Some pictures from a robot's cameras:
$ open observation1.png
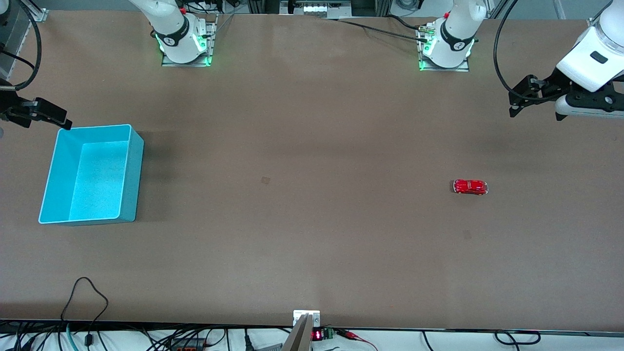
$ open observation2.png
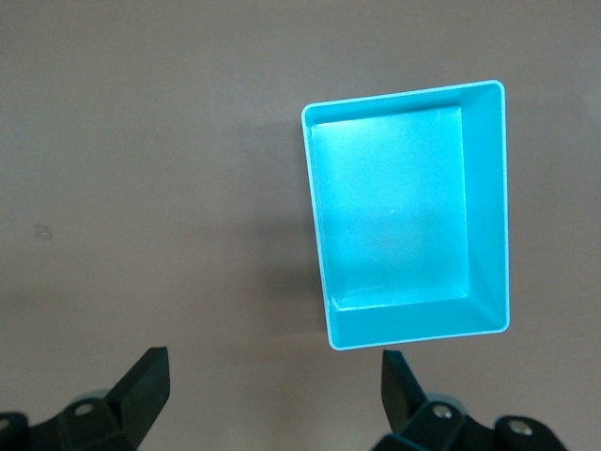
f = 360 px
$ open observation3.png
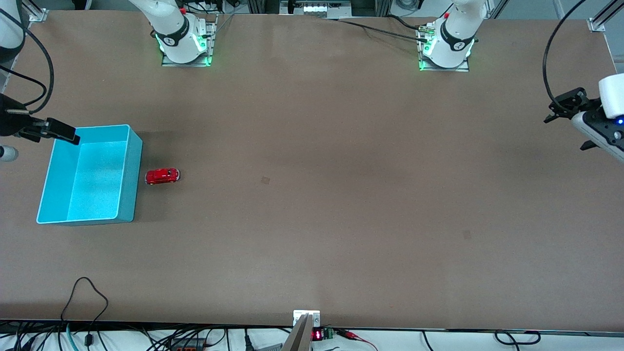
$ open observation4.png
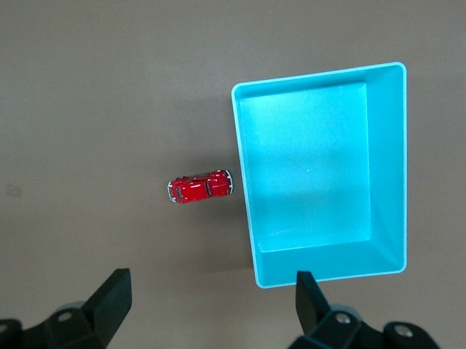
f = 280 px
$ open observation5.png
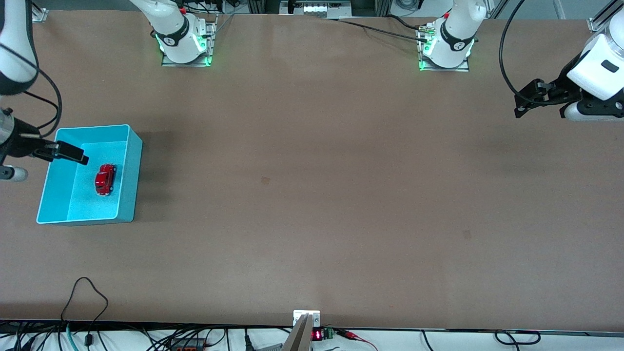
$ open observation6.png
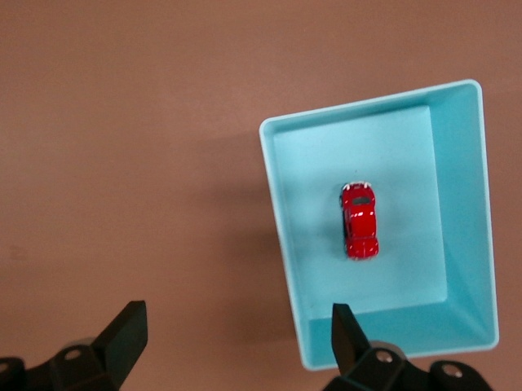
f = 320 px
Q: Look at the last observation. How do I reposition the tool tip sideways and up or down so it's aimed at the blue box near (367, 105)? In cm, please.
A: Right 13.1 cm, then up 14.0 cm
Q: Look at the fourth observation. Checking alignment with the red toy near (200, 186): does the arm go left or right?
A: Left
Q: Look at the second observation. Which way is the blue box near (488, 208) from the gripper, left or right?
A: Right
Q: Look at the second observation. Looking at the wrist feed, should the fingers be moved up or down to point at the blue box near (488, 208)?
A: Up
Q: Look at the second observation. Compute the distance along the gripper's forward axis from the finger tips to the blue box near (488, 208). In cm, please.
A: 32.8 cm
